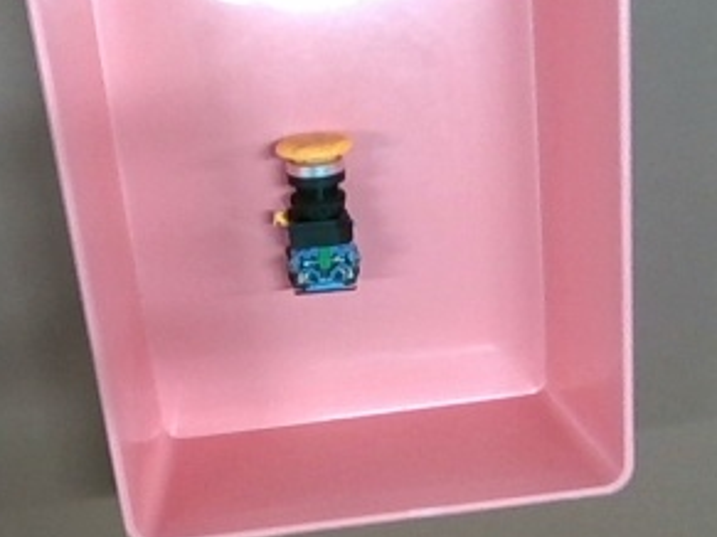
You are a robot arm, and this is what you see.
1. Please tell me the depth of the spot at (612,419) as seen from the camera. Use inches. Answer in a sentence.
The spot at (612,419) appears at a camera distance of 18.5 inches.
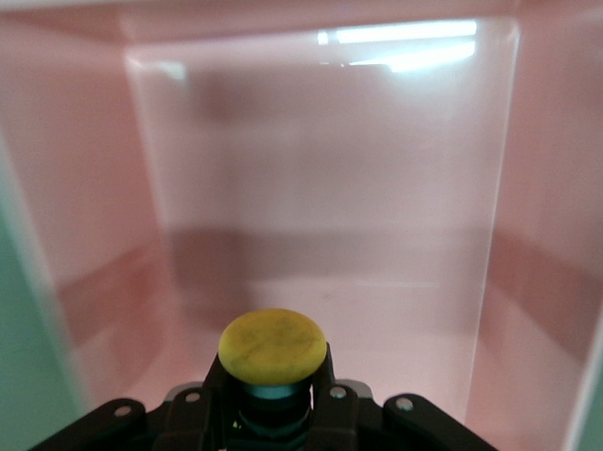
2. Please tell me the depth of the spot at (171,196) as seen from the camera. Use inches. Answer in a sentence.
The spot at (171,196) appears at a camera distance of 9.9 inches.
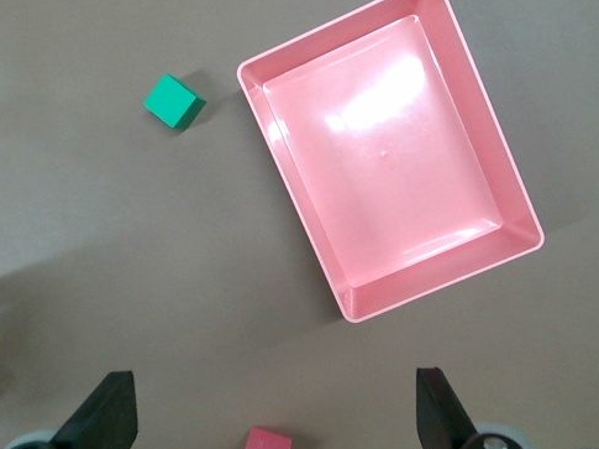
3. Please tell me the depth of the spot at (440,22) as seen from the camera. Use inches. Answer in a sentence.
The spot at (440,22) appears at a camera distance of 20.9 inches.
